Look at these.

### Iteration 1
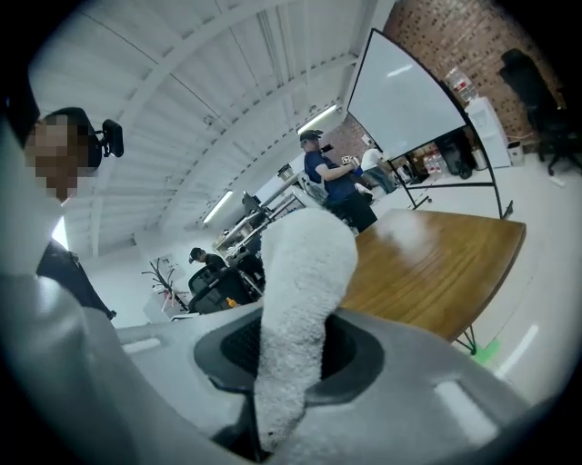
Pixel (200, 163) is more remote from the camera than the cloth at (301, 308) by 2.0m.

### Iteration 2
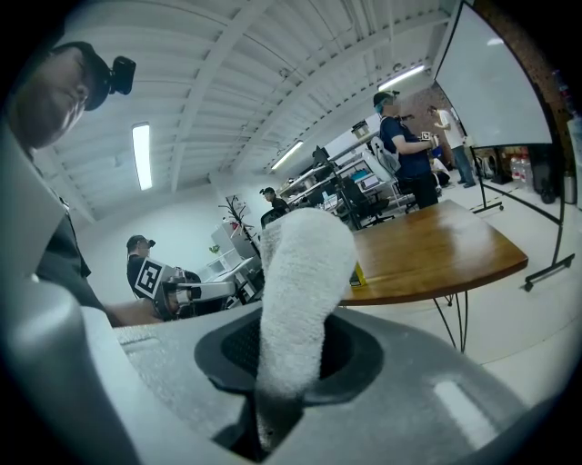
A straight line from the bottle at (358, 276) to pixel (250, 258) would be 1.8m long.
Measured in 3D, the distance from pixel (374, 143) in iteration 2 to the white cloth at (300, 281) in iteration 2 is 1.5m.
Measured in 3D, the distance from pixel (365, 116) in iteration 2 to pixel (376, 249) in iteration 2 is 4.3m.
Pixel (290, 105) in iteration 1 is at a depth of 2.3m.
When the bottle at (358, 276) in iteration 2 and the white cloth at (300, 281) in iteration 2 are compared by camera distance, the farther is the bottle.
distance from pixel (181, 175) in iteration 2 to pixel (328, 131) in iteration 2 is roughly 4.0m
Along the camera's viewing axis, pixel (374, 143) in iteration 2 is 1.0m out.
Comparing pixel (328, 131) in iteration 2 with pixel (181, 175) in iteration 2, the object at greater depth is pixel (328, 131) in iteration 2.
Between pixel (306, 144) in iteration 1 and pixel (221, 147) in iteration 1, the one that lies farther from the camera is pixel (221, 147) in iteration 1.
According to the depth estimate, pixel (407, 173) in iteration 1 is 2.6m from the camera.
